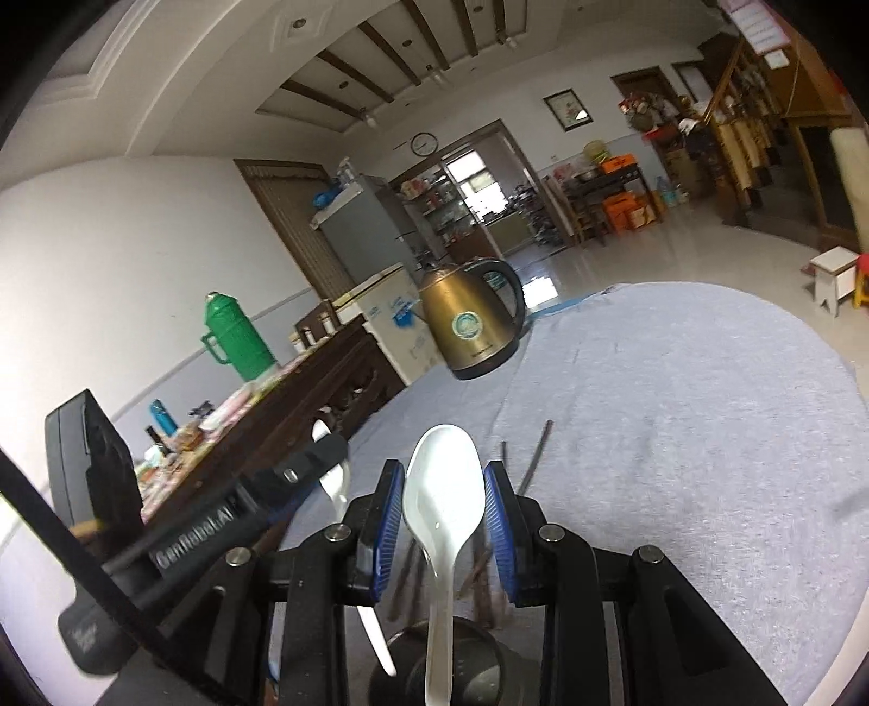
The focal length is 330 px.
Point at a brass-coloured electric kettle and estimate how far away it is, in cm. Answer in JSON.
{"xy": [475, 332], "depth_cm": 60.9}
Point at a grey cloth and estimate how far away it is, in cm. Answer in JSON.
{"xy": [710, 432], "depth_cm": 23.7}
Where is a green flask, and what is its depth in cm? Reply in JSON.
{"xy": [233, 332], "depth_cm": 85.5}
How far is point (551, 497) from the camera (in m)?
0.304
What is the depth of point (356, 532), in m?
0.084
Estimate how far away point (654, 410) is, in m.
0.309
